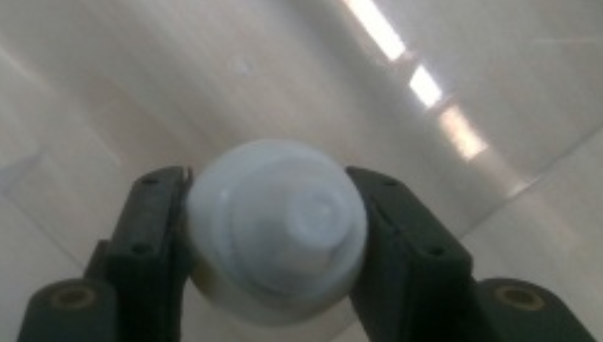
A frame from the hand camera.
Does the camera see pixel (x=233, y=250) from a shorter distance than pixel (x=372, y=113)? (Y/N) Y.
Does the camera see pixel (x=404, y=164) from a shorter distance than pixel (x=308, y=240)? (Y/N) N.
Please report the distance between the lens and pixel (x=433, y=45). It's 5.4 inches away.
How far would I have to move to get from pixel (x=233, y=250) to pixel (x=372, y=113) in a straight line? ~2.7 inches
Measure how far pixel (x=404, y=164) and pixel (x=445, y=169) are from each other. My estimate is 0.4 inches.
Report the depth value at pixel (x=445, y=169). About 5.7 inches from the camera.
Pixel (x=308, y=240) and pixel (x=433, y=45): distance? About 3.0 inches, straight-line.
